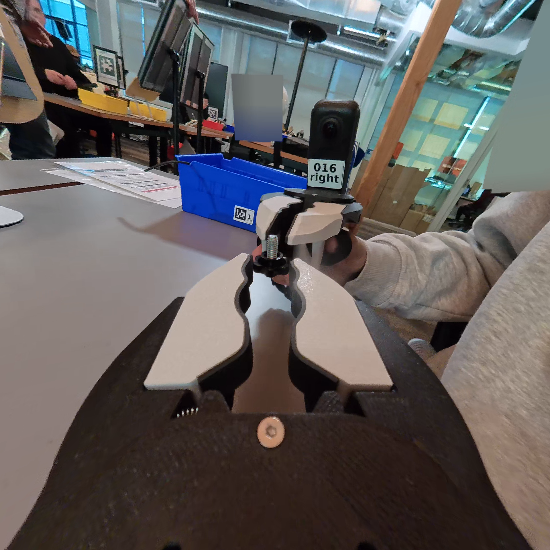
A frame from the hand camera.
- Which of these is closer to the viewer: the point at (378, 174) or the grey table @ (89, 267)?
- I'd say the grey table @ (89, 267).
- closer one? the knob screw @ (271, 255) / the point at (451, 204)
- The nearer one is the knob screw @ (271, 255).
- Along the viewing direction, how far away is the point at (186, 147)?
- Somewhere near 2.88 meters.
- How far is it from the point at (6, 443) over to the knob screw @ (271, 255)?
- About 0.18 meters.
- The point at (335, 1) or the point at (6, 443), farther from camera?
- The point at (335, 1) is the more distant one.
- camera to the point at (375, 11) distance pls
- 3.66 meters or so.
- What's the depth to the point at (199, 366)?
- It's roughly 0.07 meters from the lens.
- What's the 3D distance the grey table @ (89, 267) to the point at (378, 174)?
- Roughly 2.89 meters in a straight line.
